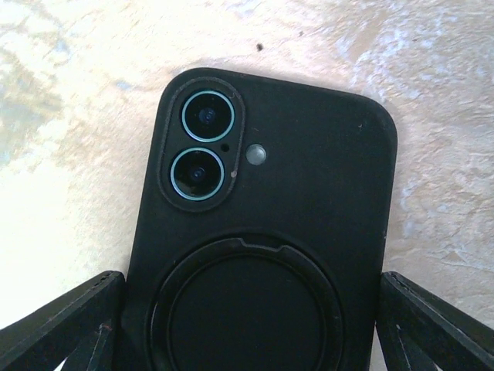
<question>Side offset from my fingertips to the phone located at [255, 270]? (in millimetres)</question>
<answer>right: 2</answer>
